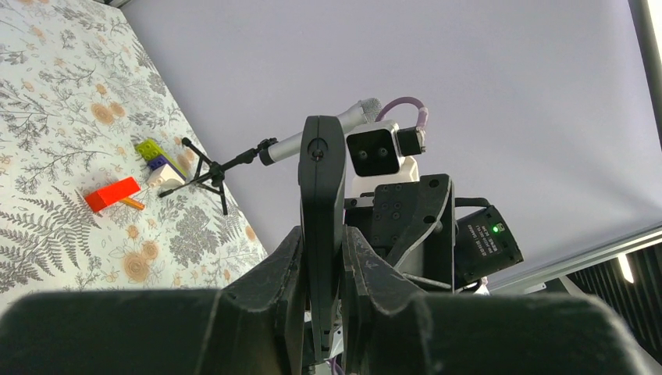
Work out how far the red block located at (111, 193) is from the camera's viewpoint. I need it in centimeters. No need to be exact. Approximately 47 centimeters
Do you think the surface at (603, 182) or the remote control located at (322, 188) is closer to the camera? The remote control located at (322, 188)
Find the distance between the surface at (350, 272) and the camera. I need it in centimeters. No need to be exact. Approximately 9 centimeters
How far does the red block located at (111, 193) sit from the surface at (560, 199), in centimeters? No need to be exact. Approximately 92 centimeters
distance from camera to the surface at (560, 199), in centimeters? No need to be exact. Approximately 80 centimeters
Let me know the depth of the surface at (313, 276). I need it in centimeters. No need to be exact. Approximately 11 centimeters
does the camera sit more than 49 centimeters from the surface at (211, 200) Yes
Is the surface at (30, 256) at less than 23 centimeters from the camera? No
